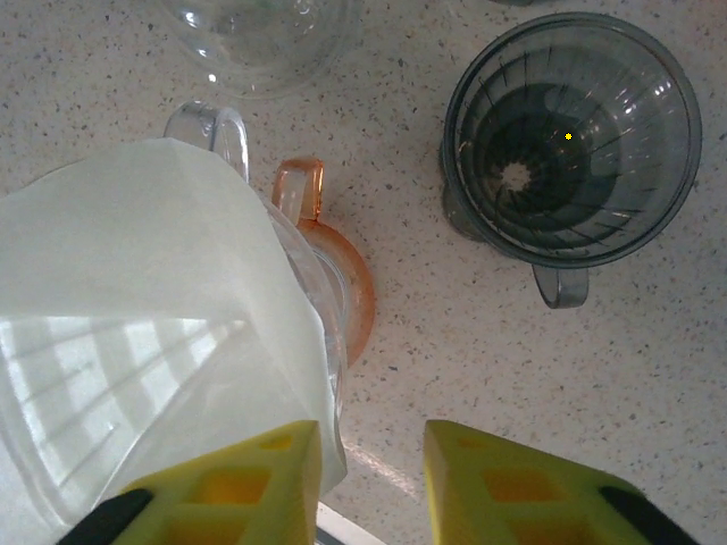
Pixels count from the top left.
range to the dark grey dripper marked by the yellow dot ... 23.1 cm.
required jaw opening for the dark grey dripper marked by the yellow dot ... 10.6 cm.
